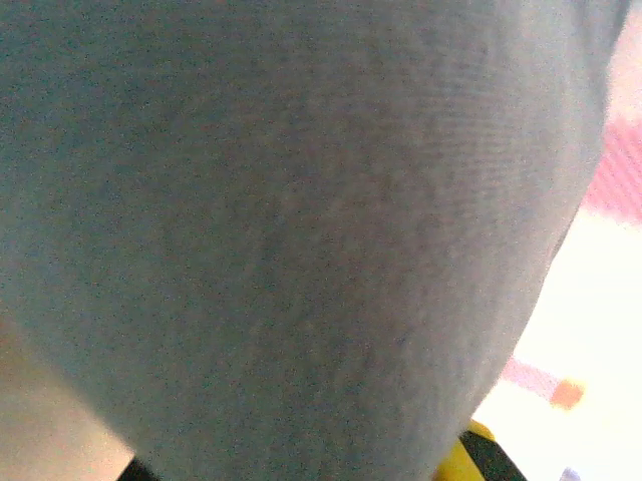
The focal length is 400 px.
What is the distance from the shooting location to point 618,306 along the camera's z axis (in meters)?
0.42

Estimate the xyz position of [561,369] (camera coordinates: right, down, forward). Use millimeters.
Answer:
(331, 172, 524)

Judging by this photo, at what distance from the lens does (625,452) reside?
1.743ft

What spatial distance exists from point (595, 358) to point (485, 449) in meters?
0.54

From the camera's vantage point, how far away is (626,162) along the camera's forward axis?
0.34 m

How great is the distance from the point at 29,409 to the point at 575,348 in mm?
576

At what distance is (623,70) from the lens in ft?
1.00

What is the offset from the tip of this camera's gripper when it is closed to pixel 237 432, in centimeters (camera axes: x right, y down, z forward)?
(-1.2, -0.7, -3.5)

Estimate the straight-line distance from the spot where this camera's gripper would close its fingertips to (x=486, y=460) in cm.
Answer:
4.4

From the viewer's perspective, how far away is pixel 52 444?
2.89 inches

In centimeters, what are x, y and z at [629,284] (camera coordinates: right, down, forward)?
(32.2, 4.3, 39.9)

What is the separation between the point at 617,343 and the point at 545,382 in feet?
0.46

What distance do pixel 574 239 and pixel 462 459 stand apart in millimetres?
437

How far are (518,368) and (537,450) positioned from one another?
194mm

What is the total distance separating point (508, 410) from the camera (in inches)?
25.65

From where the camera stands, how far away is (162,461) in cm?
5.6

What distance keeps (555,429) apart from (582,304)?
10.69 inches

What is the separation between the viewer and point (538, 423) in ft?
2.03

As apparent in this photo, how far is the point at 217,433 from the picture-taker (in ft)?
0.19

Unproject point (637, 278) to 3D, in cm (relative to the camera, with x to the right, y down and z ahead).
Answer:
(32.3, 3.6, 39.0)
